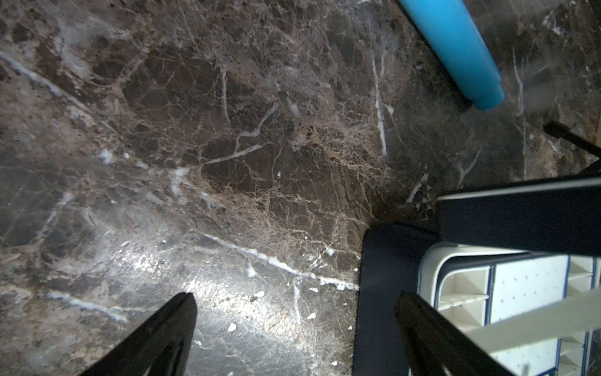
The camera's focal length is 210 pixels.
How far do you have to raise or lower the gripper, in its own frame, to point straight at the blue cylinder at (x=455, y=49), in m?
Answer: The gripper's vertical error to the blue cylinder at (x=455, y=49), expressed in its own frame, is 0.103 m up.
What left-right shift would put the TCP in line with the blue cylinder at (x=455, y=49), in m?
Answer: For the blue cylinder at (x=455, y=49): 0.151 m to the right.
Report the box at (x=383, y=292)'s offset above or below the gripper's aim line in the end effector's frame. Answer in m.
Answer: The up/down move of the end effector in its own frame that lines it up with the box at (x=383, y=292) is 0.069 m down.
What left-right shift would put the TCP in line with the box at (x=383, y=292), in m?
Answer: For the box at (x=383, y=292): 0.074 m to the right.
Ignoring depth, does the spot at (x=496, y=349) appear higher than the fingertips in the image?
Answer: No.
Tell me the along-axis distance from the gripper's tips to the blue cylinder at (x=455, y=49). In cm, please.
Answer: 16.6 cm.
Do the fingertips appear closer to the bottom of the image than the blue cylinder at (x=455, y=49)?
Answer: Yes.
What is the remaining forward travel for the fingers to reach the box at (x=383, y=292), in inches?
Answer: Still 2.2 in.
